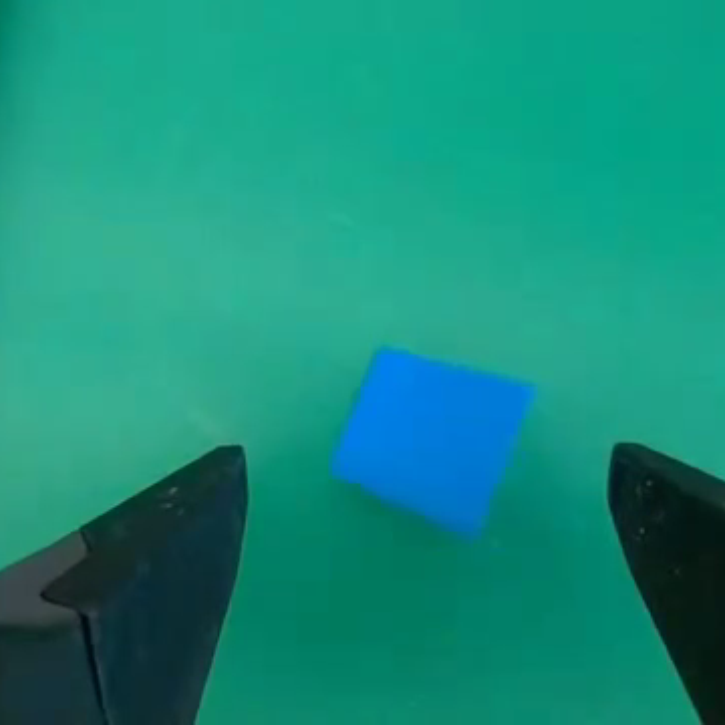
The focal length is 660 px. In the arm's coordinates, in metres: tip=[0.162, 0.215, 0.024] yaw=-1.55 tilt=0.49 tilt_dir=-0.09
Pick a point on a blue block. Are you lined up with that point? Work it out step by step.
Blue block: pixel (429, 438)
Spot straight below the gripper: (412, 479)
Error right in the picture: about 0.004 m
Error up in the picture: about 0.008 m
Picture right, in the arm's axes = (cos(yaw), sin(yaw)) = (cos(-1.55), sin(-1.55)) = (0.021, -1.000)
Picture up, in the arm's axes = (-sin(yaw), cos(yaw)) = (1.000, 0.021)
Move = error right * picture right + error up * picture up = 0.004 * (0.021, -1.000) + 0.008 * (1.000, 0.021) = (0.008, -0.004) m
New position = tip + move = (0.162, 0.215) + (0.008, -0.004) = (0.170, 0.211) m
Length of the move = sqrt(0.008^2 + (-0.004)^2) = 0.009 m
Lined up (within 0.02 m)? 0.009 < 0.02, so yes
